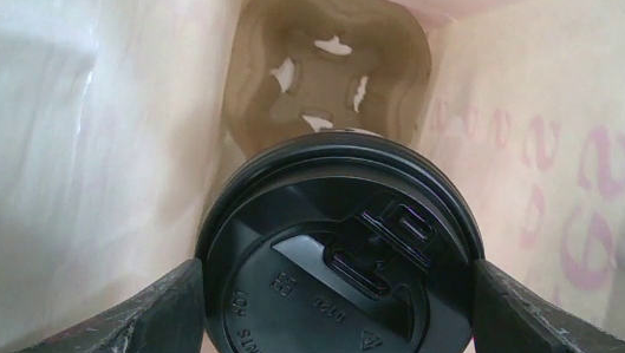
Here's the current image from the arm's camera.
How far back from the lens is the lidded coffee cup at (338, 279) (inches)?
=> 5.3 inches
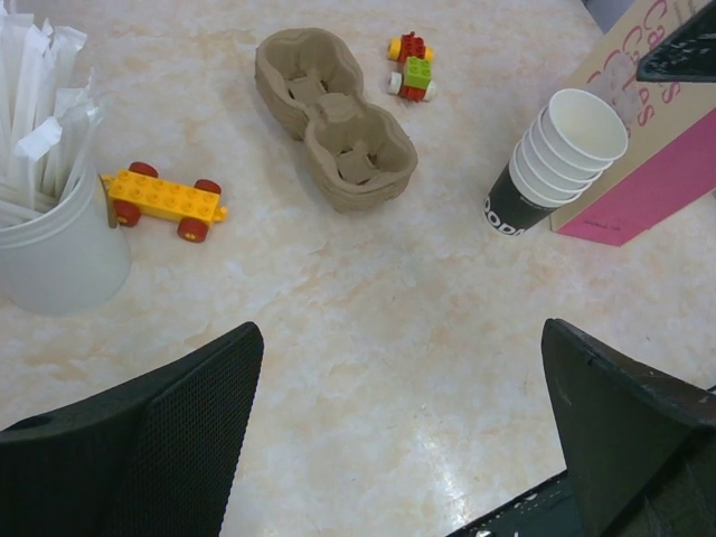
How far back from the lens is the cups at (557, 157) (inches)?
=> 17.6 inches
